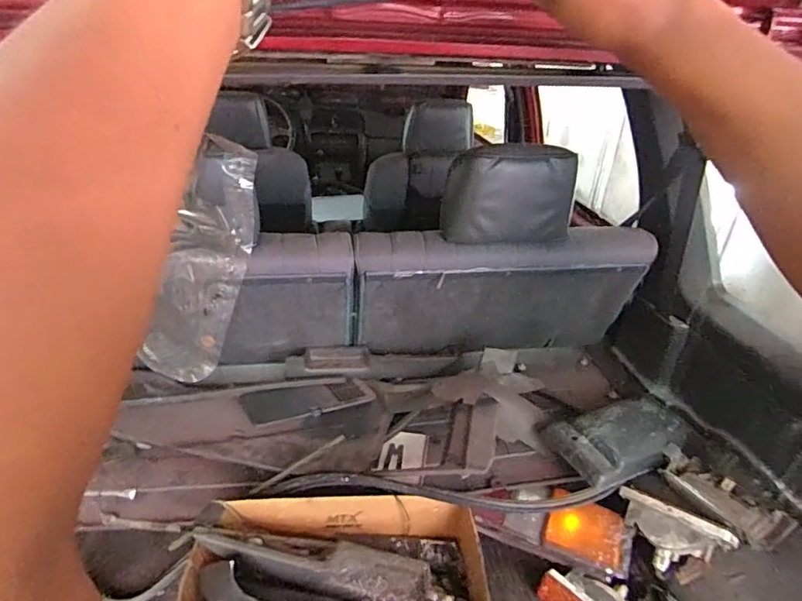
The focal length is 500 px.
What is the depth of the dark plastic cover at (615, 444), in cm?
95.9
